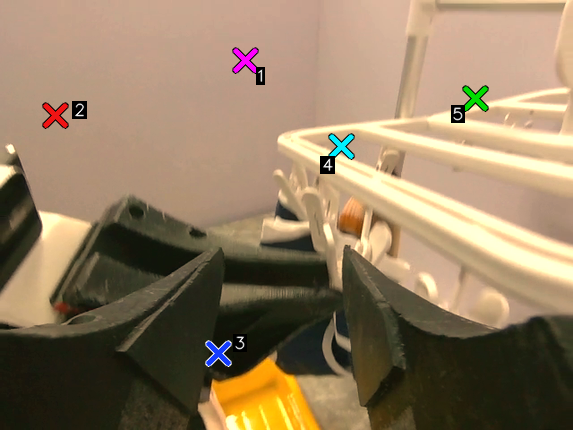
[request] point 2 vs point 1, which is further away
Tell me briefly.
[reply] Looks like point 1.
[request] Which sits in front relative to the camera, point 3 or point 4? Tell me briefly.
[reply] It's point 3.
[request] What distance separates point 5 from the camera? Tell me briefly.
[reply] Around 54.2 cm.
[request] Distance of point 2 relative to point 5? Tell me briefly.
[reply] 76.5 cm or so.
